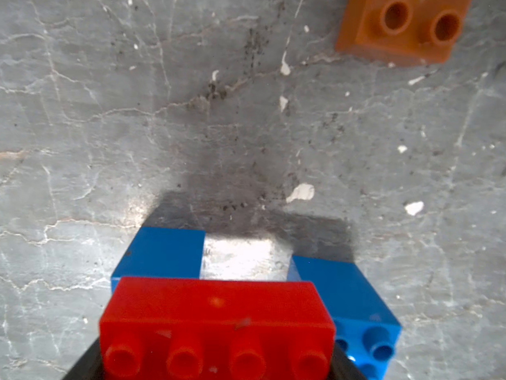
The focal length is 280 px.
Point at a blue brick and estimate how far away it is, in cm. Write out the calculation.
Location: (164, 252)
Endpoints: (120, 260), (203, 247)
Span in the image = √((203 - 120)² + (260 - 247)²) = 84 px
Physical span ≈ 3.4 cm
Distance = focal length × physical span / span in the image = 280 × 3.4 / 84 = 11.3 cm
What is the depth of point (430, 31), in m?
0.085
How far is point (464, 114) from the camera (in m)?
0.114
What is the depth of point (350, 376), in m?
0.074
